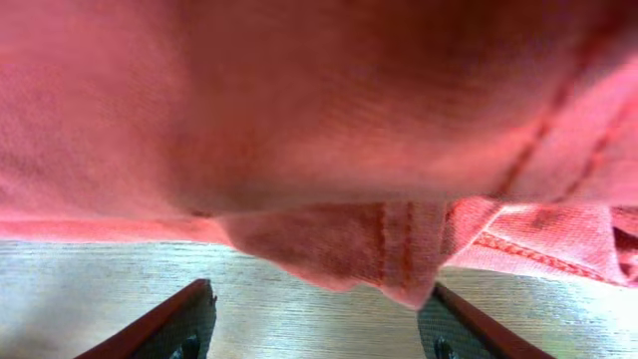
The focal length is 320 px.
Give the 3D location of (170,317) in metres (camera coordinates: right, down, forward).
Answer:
(-0.031, 0.030, 0.069)

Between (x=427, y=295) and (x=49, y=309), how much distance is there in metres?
0.212

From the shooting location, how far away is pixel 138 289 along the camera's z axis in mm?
151

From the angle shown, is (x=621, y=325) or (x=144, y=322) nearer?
(x=144, y=322)

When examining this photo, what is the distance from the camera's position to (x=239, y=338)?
15.2 centimetres

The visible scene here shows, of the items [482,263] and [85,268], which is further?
[85,268]

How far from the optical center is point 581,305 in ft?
0.314

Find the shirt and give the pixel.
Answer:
(329, 130)

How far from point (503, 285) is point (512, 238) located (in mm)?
23

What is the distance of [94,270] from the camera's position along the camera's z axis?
15.1 centimetres

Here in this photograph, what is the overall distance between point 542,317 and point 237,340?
12.6 centimetres

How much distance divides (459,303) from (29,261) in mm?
198

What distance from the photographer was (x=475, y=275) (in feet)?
0.326

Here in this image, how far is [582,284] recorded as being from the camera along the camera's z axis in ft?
0.300

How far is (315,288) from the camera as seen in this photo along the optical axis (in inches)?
4.71

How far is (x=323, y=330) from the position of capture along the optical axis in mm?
133

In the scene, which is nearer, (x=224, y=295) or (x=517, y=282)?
(x=517, y=282)

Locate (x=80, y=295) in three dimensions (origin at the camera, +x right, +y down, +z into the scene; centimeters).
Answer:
(-12.3, 6.1, 16.7)
